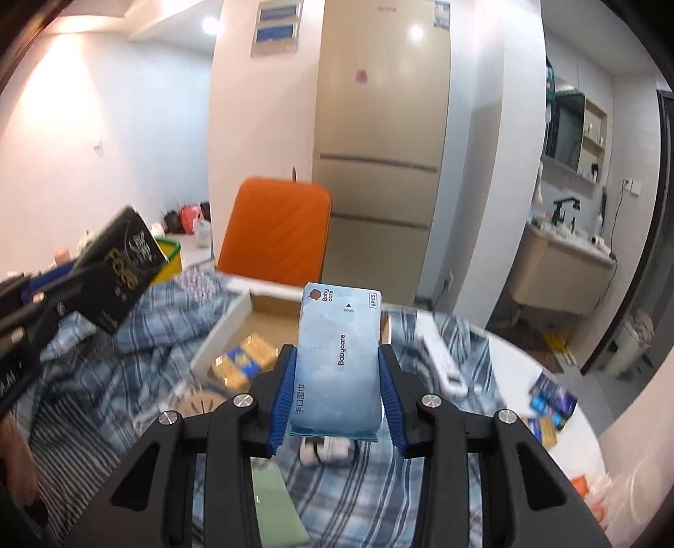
Q: How far back from the lens is the blue plaid cloth near (139, 337)? Answer in mm. Tell me briefly.
A: The blue plaid cloth near (139, 337) appears at a camera distance of 296 millimetres.
Q: How far back from the lens is pixel (249, 447)? Answer in mm. Tell me briefly.
A: Pixel (249, 447) appears at a camera distance of 62 millimetres.
Q: How far back from the lens is pixel (411, 315)? Answer in mm. Tell me briefly.
A: Pixel (411, 315) appears at a camera distance of 468 millimetres.
